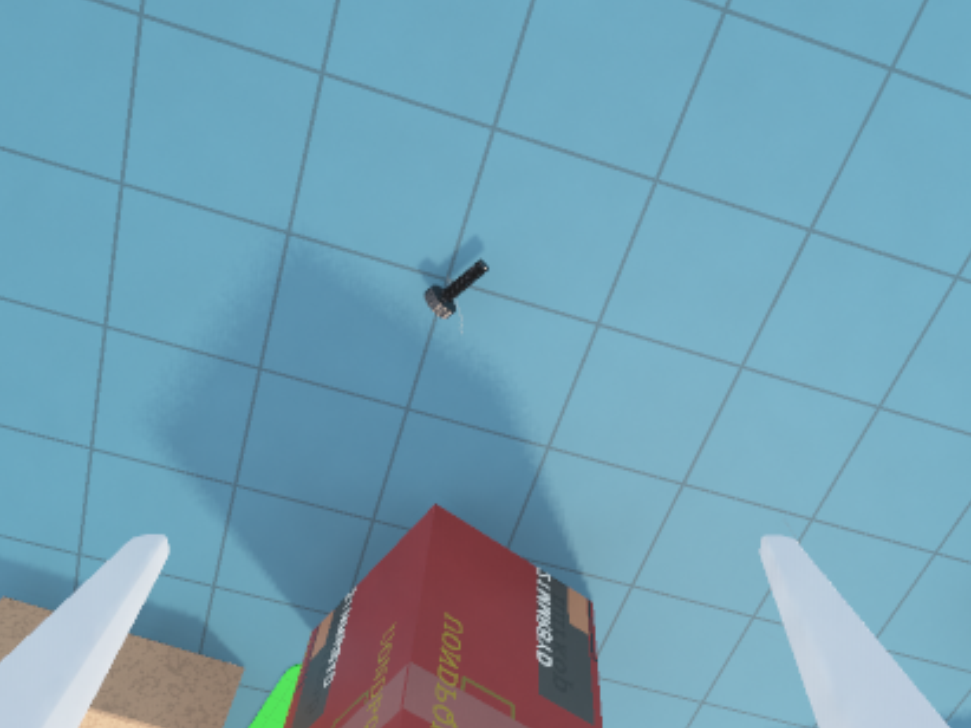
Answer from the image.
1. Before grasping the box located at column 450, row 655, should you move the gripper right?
no
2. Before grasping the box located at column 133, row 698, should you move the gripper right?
no
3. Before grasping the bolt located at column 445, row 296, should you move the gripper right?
no
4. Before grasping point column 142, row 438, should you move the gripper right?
no
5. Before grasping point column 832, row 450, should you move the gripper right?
yes
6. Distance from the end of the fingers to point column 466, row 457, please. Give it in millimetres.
129 millimetres
